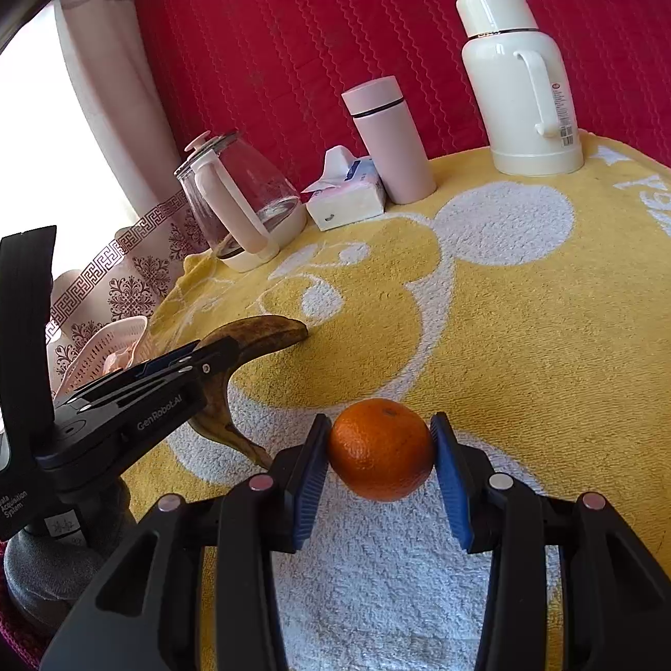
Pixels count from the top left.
Suppose a sheet of paper hides the photo's left half. Would most of the yellow towel near (600, 324) be hidden? Format: JSON
Answer:
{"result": "no"}
After exchanging the two side halves of this picture, would the left half contain the part of the yellow towel near (600, 324)? Format: JSON
Answer:
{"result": "yes"}
